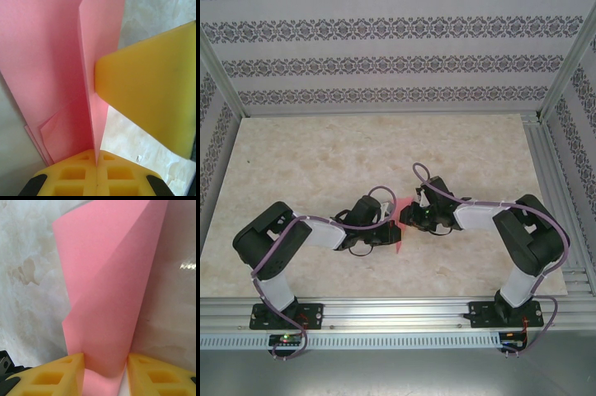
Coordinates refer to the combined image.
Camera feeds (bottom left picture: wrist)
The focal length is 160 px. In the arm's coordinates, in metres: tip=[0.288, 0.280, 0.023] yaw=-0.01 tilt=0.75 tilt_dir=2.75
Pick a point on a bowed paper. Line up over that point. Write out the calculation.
Bowed paper: pixel (109, 281)
Where the gripper would land: (110, 357)
Error right in the picture: about 0.001 m
Error up in the picture: about 0.046 m
Picture right, in the arm's axes = (cos(yaw), sin(yaw)) = (cos(-0.01), sin(-0.01)) = (1.000, -0.010)
Picture up, in the arm's axes = (-sin(yaw), cos(yaw)) = (0.010, 1.000)
Move = error right * picture right + error up * picture up = 0.001 * (1.000, -0.010) + 0.046 * (0.010, 1.000) = (0.001, 0.046) m
Target = tip + move = (0.288, 0.280) + (0.001, 0.046) = (0.289, 0.326) m
Length of the move = sqrt(0.001^2 + 0.046^2) = 0.046 m
Lined up before the move (within 0.02 m)? 0.046 >= 0.02, so no
